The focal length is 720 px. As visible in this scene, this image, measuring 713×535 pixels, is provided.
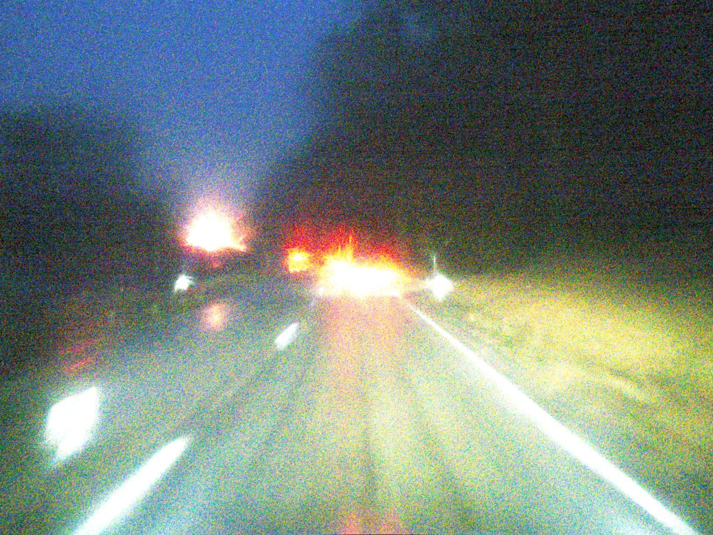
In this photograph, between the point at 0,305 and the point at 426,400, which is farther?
the point at 426,400

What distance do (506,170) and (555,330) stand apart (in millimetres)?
20524

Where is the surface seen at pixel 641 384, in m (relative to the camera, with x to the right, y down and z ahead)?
(3.08, 1.20, 7.68)

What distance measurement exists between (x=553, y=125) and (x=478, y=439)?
62.5 ft

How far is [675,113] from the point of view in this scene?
15619 mm

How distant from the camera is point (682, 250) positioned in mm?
13951

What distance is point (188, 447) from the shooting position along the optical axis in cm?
611

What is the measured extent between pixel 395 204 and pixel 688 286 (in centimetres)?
5130

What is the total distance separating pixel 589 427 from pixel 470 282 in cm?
2205

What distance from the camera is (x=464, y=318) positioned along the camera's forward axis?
17.4 m

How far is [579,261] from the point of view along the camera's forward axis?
19986mm

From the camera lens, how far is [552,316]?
14.5 meters

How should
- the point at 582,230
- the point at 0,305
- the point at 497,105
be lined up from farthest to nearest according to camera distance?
the point at 497,105, the point at 582,230, the point at 0,305

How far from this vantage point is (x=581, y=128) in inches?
857

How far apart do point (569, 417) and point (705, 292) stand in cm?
444

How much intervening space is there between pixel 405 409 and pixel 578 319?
659cm

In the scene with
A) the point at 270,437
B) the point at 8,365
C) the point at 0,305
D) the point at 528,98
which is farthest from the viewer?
the point at 528,98

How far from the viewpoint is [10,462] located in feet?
13.7

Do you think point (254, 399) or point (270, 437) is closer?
point (270, 437)

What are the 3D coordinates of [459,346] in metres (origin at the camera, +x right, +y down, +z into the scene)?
(1.94, 1.43, 13.60)

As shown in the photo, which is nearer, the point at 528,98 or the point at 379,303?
the point at 528,98

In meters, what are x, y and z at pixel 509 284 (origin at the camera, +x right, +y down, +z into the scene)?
(4.82, 0.52, 22.61)

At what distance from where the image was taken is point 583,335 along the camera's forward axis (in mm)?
12107
